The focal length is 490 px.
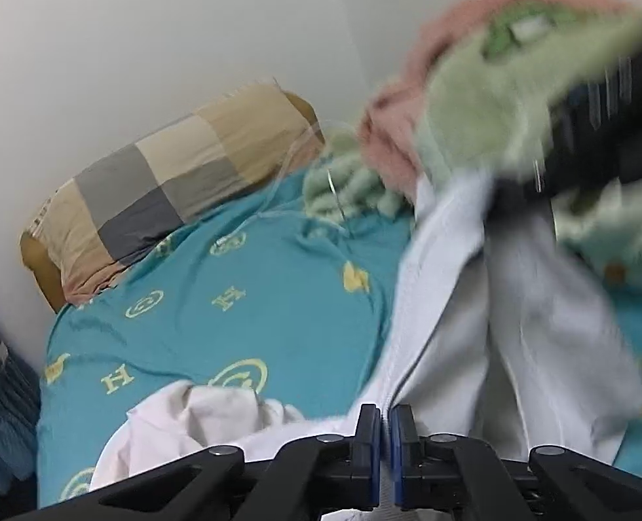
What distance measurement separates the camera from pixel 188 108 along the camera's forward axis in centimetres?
126.1

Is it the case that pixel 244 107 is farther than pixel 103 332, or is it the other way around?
pixel 244 107

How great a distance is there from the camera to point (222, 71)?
1278 millimetres

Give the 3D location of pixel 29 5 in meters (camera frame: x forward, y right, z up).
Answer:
(1.001, -0.800, 0.687)

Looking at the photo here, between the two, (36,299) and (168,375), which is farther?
(36,299)

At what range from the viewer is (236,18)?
1260 millimetres

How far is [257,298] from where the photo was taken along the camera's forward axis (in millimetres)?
618

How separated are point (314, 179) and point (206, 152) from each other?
0.333 meters

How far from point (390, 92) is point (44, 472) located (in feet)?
2.258

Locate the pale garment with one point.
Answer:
(511, 314)

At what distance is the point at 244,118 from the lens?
44.78 inches

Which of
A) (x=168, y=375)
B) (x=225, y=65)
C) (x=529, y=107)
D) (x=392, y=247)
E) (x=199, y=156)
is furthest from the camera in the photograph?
(x=225, y=65)

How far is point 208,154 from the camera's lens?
3.511 feet

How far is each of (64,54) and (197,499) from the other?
1344mm

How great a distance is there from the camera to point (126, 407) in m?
0.516

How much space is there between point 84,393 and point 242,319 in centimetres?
24.6

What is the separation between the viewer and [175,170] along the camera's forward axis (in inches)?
40.99

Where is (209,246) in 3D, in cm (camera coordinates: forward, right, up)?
(86.5, -20.1, 2.7)
